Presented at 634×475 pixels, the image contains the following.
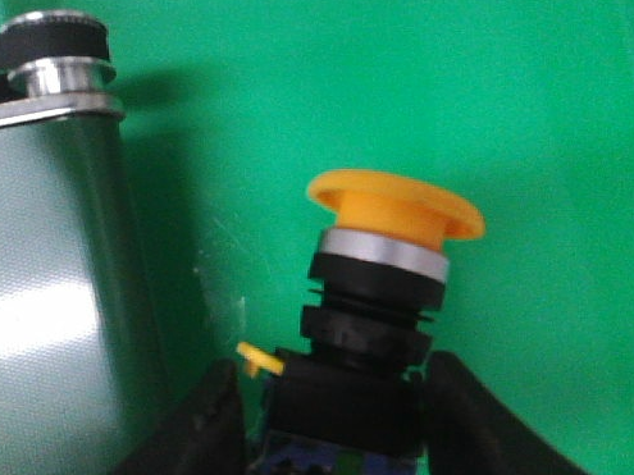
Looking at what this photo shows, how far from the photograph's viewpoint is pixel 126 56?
233mm

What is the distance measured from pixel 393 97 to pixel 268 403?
6.30 inches

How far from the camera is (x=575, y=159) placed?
0.823 feet

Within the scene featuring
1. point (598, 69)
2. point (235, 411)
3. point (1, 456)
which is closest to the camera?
point (235, 411)

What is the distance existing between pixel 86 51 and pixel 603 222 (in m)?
0.197

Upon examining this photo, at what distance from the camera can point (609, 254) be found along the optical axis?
0.818ft

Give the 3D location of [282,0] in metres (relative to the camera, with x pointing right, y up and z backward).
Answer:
(-0.013, 0.091, -0.244)

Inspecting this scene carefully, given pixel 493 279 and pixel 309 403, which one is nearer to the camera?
pixel 309 403

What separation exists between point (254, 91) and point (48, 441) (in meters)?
0.139

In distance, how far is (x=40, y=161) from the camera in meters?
0.165

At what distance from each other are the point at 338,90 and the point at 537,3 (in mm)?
89

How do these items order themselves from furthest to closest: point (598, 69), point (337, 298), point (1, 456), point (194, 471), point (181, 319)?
point (598, 69) → point (181, 319) → point (1, 456) → point (337, 298) → point (194, 471)

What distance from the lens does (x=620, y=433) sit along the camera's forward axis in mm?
244

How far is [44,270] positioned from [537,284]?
176 mm

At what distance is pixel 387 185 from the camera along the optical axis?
12.2cm

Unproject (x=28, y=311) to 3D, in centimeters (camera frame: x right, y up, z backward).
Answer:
(-7.3, -1.9, -16.3)

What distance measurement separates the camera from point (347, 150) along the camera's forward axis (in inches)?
9.49

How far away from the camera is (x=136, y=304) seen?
0.554 ft

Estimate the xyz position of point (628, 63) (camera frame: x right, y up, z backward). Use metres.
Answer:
(0.126, 0.071, -0.255)

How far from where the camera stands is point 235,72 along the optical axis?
0.782 feet

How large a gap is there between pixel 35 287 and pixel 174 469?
10.1cm

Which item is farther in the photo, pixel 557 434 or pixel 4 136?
pixel 557 434

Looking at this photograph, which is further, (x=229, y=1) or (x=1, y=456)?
(x=229, y=1)
